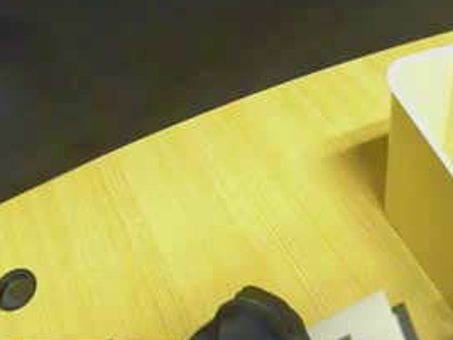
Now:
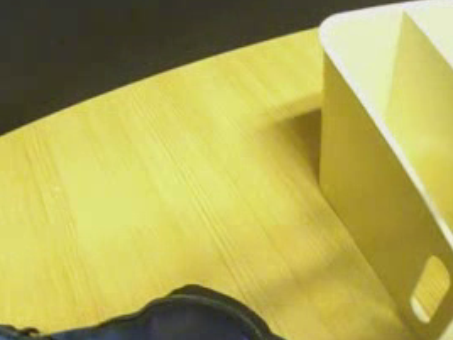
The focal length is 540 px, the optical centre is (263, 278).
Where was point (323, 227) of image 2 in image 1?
[391, 251]
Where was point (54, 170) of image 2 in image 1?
[134, 199]
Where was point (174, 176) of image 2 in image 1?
[250, 204]
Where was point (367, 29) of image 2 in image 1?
[427, 69]
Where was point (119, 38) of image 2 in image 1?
[189, 74]
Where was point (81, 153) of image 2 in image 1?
[158, 183]
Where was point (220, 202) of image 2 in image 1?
[294, 228]
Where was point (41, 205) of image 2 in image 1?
[124, 233]
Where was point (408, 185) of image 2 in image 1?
out of view
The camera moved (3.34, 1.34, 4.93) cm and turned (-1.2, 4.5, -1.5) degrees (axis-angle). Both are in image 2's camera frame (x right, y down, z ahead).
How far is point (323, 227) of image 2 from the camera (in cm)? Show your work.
In image 1: (391, 251)
Lens distortion: too large to triangulate
Depth ≈ 52.3 cm
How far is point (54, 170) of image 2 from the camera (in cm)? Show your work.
In image 1: (134, 199)
Lens distortion: too large to triangulate
Depth ≈ 56.5 cm
